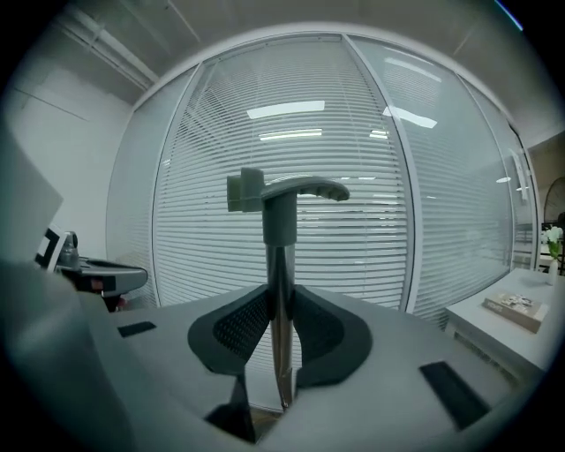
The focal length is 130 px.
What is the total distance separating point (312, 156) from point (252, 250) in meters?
0.35

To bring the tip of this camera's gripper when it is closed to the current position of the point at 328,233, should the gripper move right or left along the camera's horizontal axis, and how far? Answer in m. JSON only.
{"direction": "right", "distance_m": 0.133}

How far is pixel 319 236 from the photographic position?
376mm

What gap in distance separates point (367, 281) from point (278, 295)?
1.238 feet

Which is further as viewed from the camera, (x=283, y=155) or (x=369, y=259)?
(x=283, y=155)

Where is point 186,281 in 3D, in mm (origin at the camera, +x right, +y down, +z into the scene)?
(-407, 239, 458)

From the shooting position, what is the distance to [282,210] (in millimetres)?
76

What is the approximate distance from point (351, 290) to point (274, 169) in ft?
1.44

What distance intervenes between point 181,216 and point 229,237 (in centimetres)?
25.9

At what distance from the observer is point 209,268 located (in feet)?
1.43

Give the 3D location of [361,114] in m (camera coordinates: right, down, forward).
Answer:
(0.278, -0.397, 0.365)

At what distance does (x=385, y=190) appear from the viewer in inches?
13.62

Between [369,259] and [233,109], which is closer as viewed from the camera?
[369,259]

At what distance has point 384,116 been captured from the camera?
346 mm

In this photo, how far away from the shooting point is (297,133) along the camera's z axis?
401mm

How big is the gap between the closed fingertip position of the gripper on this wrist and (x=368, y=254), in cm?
34.9

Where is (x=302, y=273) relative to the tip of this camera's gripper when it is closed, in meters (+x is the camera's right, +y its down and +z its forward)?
(0.059, 0.093, 0.272)

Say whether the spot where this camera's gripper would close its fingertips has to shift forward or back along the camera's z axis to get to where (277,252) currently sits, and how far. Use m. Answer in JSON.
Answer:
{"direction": "back", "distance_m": 0.029}

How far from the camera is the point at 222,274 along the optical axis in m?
0.43

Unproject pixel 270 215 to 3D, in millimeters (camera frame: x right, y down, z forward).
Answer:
(-8, -5, 78)

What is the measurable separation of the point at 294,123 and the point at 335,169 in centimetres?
22.6

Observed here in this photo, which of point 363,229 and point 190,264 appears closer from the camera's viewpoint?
point 363,229

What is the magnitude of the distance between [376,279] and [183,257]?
2.305ft

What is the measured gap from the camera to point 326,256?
369 millimetres

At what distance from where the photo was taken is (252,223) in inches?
16.25
